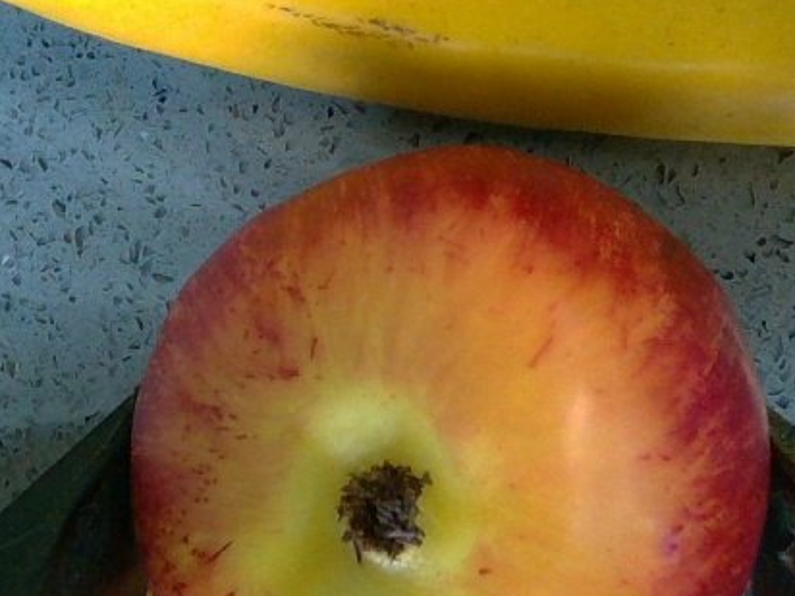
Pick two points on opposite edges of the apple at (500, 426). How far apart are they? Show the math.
Actual size ≈ 6.2 cm
Edges: (134, 426), (767, 426)
Size in pixels = 767 - 134 = 633 px
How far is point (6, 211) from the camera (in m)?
0.153
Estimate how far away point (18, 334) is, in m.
0.150
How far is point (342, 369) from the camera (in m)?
0.068
